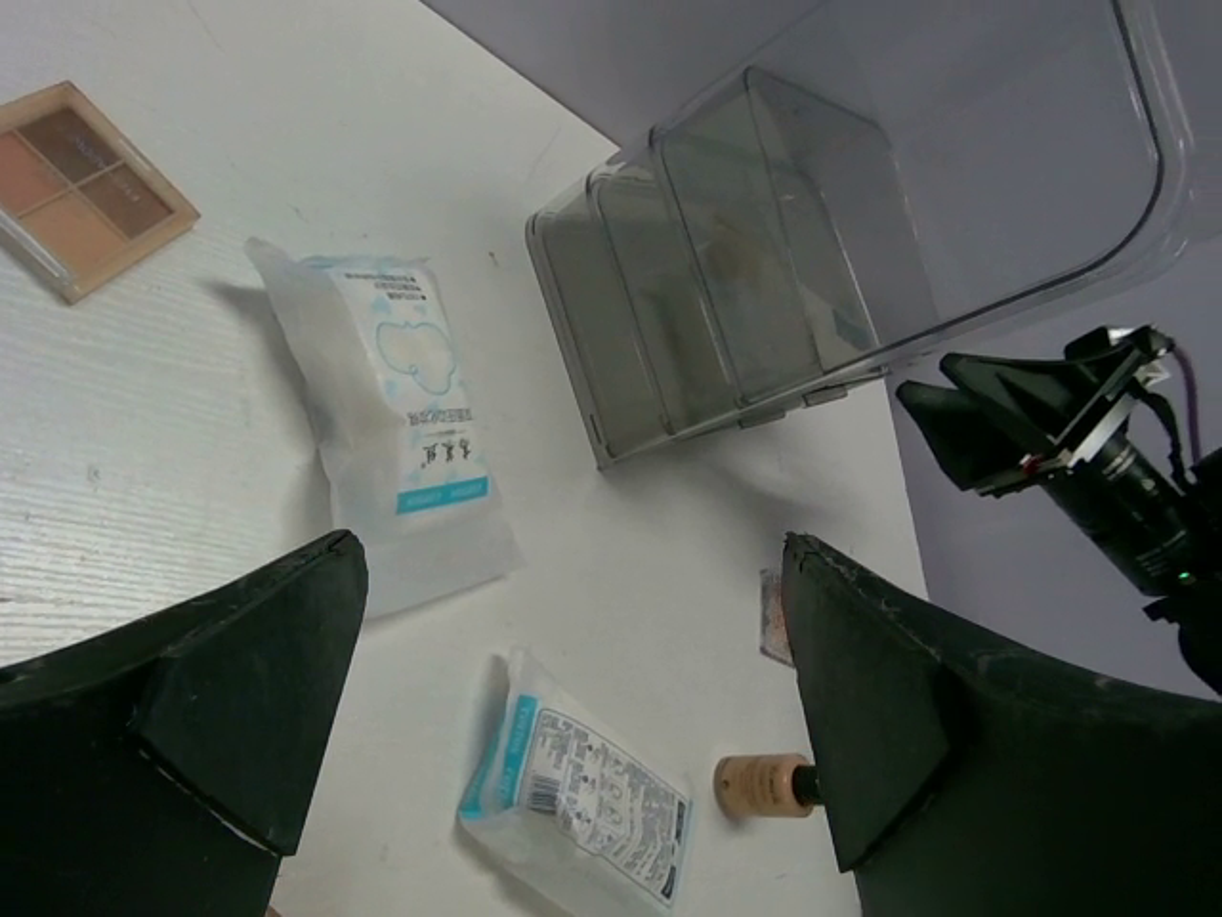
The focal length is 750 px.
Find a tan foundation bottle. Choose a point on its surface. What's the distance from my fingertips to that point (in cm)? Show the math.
Where the fingertips would meet: pixel (569, 550), depth ≈ 14.9 cm
Tan foundation bottle: pixel (757, 784), depth ≈ 45.1 cm
Forward = object depth - fingertip depth = 45.1 - 14.9 = 30.2 cm
Right of the fingertips ≈ 10.2 cm
Down from the fingertips ≈ 17.5 cm
Straight-line distance = √(forward² + right² + down²) = √(30.2² + 10.2² + 17.5²) = 36.4 cm
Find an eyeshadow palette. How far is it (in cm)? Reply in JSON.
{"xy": [86, 209], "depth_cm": 29.2}
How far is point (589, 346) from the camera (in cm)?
47.2
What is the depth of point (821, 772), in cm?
12.1
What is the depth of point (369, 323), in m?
0.322
